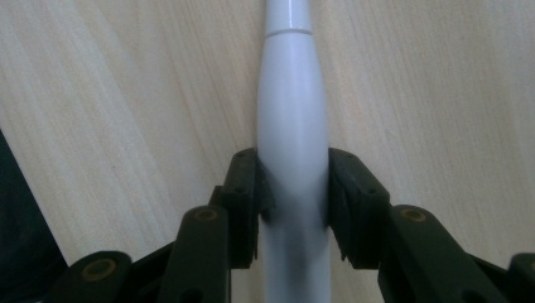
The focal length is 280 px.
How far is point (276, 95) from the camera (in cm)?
8.5
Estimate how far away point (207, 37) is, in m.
0.106
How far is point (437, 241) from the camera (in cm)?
6.0
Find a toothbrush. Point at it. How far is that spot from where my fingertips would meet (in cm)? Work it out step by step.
Where the fingertips would meet: pixel (288, 167), depth: about 11.2 cm
Toothbrush: pixel (292, 119), depth: about 8.4 cm
Forward = object depth - fingertip depth = 8.4 - 11.2 = -2.8 cm
Right of the fingertips: about -0.1 cm
Down from the fingertips: about -1.6 cm
Total distance = sqrt(forward^2 + right^2 + down^2) = sqrt((-2.8)^2 + (-0.1)^2 + (-1.6)^2) = 3.2 cm
